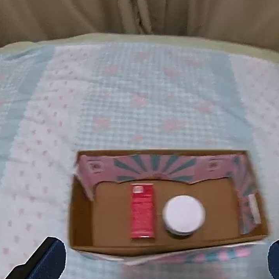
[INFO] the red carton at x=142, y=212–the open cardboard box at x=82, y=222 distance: 108 mm
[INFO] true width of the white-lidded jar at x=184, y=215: 75 mm
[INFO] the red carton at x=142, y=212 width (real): 42 mm
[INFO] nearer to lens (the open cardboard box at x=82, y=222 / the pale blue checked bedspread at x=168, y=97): the open cardboard box
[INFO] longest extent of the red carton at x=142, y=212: 102 mm
